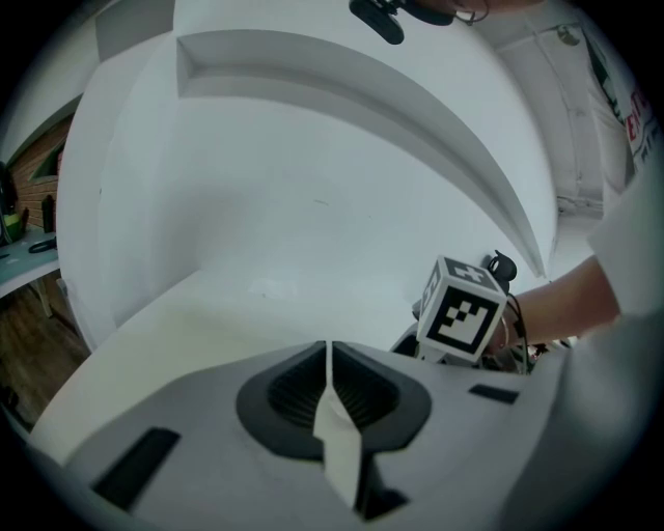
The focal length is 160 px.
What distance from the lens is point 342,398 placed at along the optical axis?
0.290 ft

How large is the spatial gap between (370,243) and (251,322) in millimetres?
433

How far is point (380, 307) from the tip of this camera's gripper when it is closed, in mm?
440

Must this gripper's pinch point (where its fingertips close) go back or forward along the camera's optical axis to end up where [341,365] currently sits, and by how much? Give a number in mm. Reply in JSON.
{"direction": "back", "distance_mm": 19}

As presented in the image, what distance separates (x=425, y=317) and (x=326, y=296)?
384 millimetres

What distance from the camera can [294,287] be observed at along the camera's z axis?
0.474 metres

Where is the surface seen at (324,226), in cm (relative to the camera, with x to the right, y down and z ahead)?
(-2.4, -12.0, 47.2)

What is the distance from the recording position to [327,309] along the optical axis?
0.409 meters

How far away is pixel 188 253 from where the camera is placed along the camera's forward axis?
1.225ft

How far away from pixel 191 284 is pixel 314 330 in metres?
0.348

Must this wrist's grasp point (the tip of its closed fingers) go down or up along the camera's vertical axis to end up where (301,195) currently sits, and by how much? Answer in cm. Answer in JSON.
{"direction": "up", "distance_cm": 25.7}

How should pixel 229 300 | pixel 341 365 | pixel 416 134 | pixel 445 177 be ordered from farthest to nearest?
pixel 445 177, pixel 416 134, pixel 229 300, pixel 341 365

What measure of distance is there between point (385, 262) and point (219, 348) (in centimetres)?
55.3

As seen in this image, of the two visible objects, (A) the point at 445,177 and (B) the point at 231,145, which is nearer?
(B) the point at 231,145

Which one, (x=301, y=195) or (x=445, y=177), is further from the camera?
(x=445, y=177)

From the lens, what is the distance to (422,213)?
22.25 inches

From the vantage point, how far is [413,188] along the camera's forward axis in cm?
52.3

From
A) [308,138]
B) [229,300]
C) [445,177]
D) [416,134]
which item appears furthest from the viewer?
[445,177]

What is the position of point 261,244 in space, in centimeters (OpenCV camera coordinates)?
(-20.6, -6.3, 43.5)

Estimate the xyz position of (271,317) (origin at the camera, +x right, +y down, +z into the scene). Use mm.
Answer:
(-131, 113, 316)

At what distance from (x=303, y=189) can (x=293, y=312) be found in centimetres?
34.1

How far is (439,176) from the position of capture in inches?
21.42

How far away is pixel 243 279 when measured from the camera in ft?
1.452

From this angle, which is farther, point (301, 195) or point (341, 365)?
point (301, 195)

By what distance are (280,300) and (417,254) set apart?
1.838 ft

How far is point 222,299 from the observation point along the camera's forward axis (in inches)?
12.66

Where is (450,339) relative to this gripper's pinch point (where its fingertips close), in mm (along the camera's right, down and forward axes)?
(88, 7, -8)
